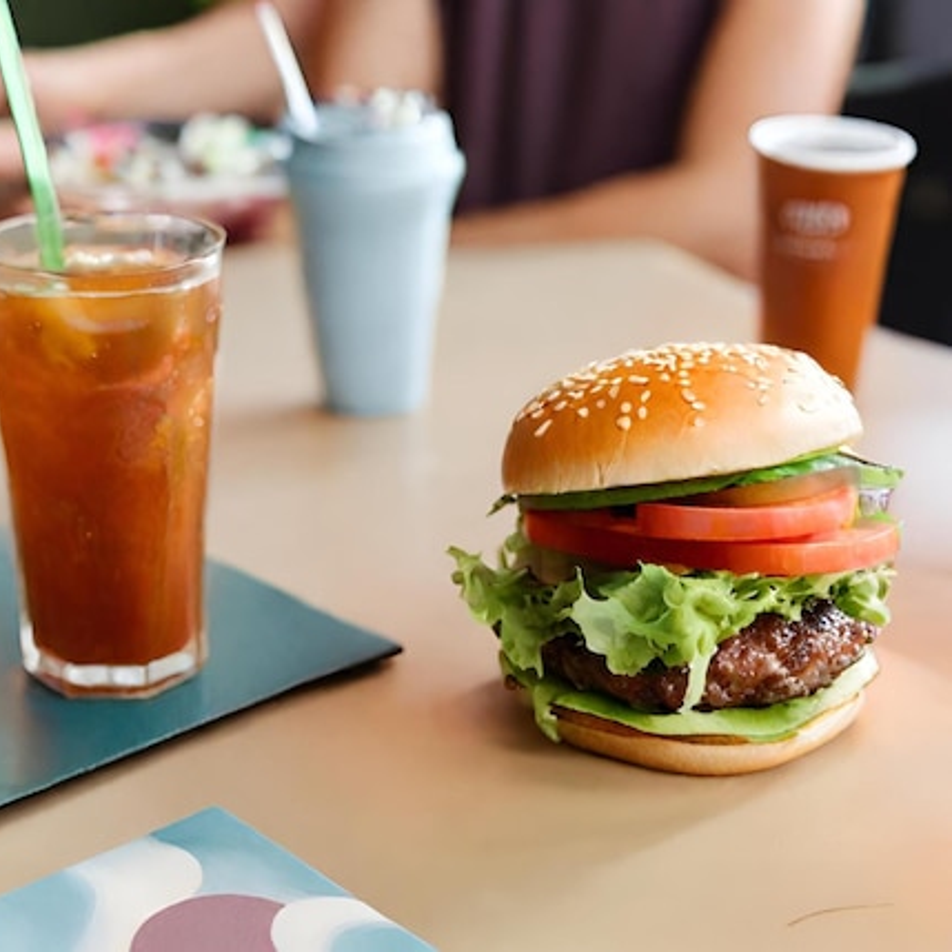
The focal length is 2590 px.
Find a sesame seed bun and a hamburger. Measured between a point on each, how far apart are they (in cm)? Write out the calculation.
Sesame seed bun: pixel (675, 420), depth ≈ 74.4 cm
Hamburger: pixel (691, 558), depth ≈ 73.9 cm
Gap across the image ≈ 4.0 cm
Depth gap = 74.4 - 73.9 = 0.5 cm
Distance = √(gap across the image² + depth gap²) = √(4.0² + 0.5²) = 4.0 cm
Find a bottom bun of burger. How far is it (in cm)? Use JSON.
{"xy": [695, 726], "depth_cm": 73.8}
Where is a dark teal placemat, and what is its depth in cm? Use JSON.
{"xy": [34, 724], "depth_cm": 76.9}
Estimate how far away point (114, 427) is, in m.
0.771
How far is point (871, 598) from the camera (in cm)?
76.1
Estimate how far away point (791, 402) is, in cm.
75.1
